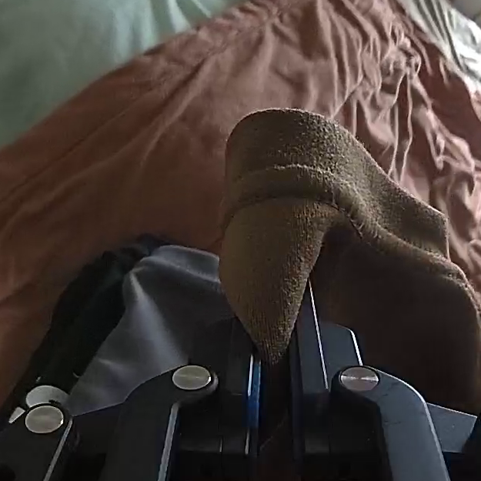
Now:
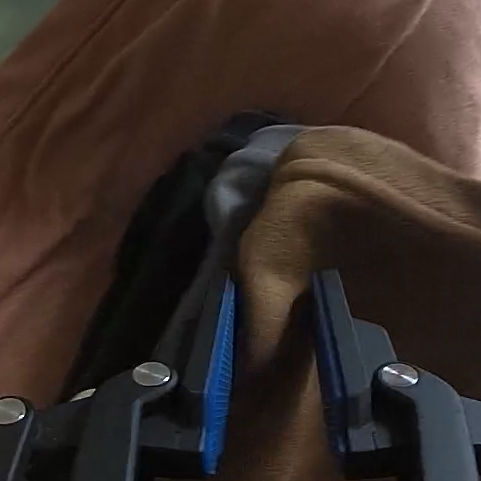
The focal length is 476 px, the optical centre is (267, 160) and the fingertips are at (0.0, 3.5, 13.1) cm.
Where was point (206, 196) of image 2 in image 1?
[124, 281]
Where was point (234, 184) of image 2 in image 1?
[140, 277]
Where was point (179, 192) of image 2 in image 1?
[107, 275]
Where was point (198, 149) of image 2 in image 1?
[116, 251]
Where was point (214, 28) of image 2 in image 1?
[140, 174]
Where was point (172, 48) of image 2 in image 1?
[111, 181]
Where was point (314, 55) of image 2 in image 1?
[199, 205]
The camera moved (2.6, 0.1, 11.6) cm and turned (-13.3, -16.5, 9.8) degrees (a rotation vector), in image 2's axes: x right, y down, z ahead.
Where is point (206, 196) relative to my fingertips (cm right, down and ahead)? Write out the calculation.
In image 1: (124, 281)
Lens distortion: too large to triangulate
Depth by eye ~ 17.1 cm
Right of the camera = (x - centre x) * depth / focal length = (206 - 267) * 17.1 / 476 = -2.2 cm
Down from the camera = (y - centre y) * depth / focal length = (196 - 160) * 17.1 / 476 = 1.3 cm
From the fingertips = (right, down, depth) - fingertips = (-2.2, 1.3, 17.1) - (0.0, 3.5, 13.1) = (-2.2, -2.2, 4.0) cm
Between the fingers? no
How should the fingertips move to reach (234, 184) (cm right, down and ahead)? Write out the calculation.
In image 1: (140, 277)
Lens distortion: too large to triangulate
Depth by eye ~ 16.5 cm
Right of the camera = (x - centre x) * depth / focal length = (234 - 267) * 16.5 / 476 = -1.1 cm
Down from the camera = (y - centre y) * depth / focal length = (184 - 160) * 16.5 / 476 = 0.8 cm
From the fingertips = (right, down, depth) - fingertips = (-1.1, 0.8, 16.5) - (0.0, 3.5, 13.1) = (-1.1, -2.7, 3.4) cm
Between the fingers? no
